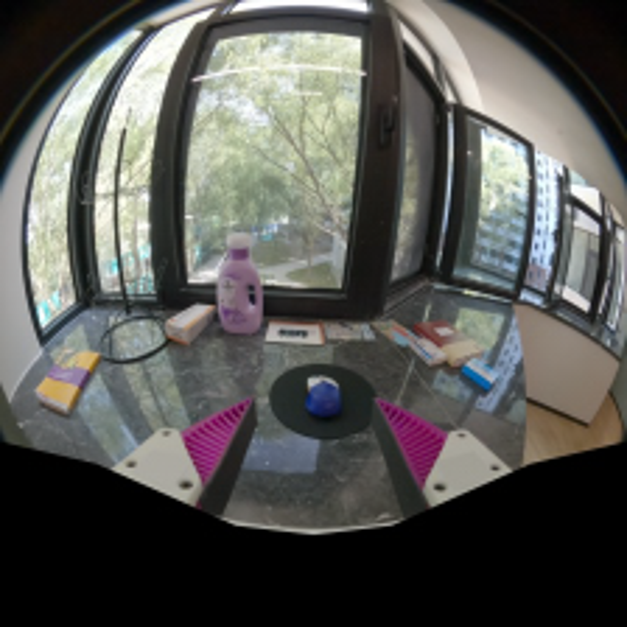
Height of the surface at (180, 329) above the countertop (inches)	2
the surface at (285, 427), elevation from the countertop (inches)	0
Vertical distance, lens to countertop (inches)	14
